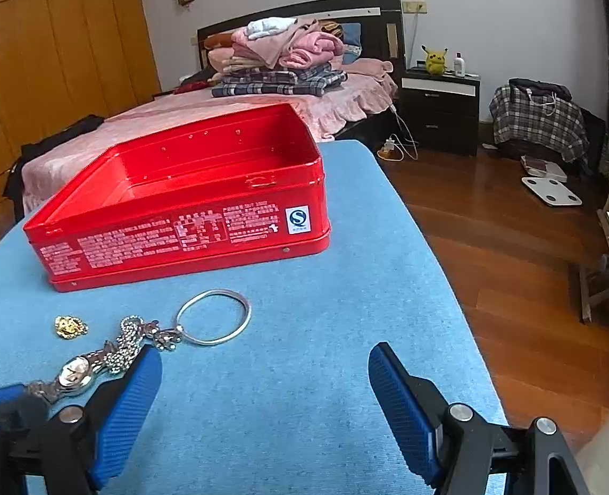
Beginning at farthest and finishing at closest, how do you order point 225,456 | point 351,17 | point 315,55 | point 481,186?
1. point 351,17
2. point 481,186
3. point 315,55
4. point 225,456

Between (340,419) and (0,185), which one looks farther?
(0,185)

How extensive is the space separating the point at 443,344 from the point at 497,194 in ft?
4.997

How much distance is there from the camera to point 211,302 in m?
0.205

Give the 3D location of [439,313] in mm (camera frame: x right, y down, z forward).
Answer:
(80, 38, 178)

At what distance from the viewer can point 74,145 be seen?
1205mm

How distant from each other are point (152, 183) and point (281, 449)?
0.389 meters

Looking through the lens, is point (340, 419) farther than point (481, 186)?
No

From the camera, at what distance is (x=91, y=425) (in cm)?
6.0

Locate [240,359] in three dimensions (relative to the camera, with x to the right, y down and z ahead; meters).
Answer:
(-0.034, 0.060, 0.166)

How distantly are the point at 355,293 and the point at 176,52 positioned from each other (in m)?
3.732

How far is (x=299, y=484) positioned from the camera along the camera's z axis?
10.8 centimetres

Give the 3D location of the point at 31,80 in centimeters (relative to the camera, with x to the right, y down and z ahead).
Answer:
(-248.0, -163.7, 194.7)

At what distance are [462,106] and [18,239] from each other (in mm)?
2018

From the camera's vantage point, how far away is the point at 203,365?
16.4 cm

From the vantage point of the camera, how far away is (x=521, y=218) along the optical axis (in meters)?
1.190

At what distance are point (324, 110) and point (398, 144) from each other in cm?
71.0

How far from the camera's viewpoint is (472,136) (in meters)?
1.683

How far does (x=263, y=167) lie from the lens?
1.282 ft

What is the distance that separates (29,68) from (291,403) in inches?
139.18

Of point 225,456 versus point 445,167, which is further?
point 445,167

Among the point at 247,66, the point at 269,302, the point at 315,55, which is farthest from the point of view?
the point at 247,66

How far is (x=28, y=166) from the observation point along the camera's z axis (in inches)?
46.57
